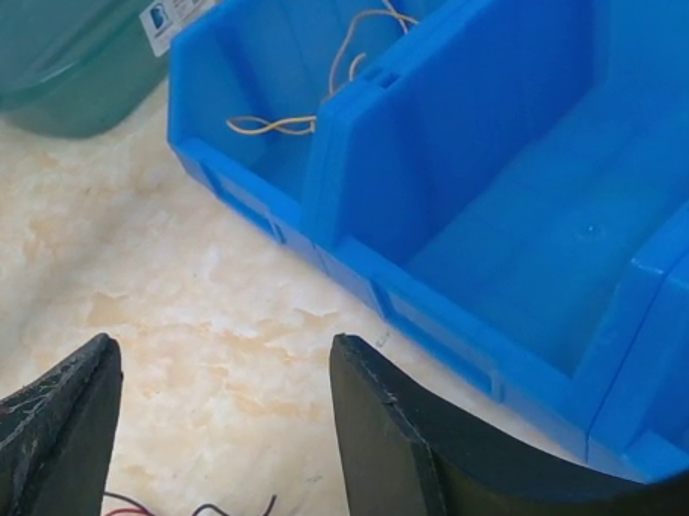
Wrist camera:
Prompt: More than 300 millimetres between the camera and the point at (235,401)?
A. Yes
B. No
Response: A

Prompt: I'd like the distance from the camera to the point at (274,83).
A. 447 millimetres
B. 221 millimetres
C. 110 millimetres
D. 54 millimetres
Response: A

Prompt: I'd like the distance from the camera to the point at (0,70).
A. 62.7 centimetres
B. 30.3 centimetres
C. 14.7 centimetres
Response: A

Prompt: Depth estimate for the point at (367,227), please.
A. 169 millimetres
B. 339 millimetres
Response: B

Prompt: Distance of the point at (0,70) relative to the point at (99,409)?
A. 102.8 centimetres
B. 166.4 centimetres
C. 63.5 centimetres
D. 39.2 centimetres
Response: C

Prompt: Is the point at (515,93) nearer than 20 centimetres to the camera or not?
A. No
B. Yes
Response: A

